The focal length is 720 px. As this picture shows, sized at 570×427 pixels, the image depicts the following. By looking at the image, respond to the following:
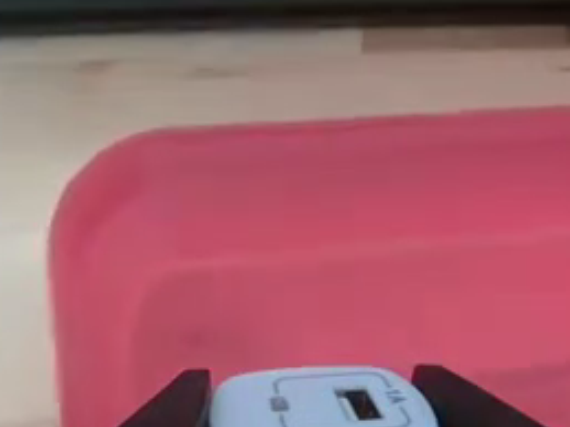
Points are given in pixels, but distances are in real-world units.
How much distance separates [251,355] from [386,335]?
0.035 meters

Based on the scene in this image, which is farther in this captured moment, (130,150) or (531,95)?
(531,95)

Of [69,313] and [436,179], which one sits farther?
[436,179]

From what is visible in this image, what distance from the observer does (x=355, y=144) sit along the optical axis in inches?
7.55

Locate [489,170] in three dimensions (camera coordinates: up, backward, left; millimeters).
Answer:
(11, -198, -55)

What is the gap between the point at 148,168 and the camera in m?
0.179

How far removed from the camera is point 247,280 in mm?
176

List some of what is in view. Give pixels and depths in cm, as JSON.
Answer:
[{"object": "USB port", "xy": [362, 406], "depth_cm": 8.9}]

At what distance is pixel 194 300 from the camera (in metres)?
0.173

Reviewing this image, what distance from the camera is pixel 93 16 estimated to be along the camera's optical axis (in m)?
0.182

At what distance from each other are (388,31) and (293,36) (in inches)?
1.06

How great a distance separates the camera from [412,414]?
8.7 cm

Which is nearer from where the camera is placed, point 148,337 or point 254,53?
point 148,337

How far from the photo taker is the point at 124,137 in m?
0.181

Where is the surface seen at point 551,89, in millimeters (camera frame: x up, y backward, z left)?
(35, -208, -75)

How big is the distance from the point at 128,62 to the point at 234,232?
52 millimetres

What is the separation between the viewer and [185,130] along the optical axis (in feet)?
0.604

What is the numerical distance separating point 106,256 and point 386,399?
0.327ft
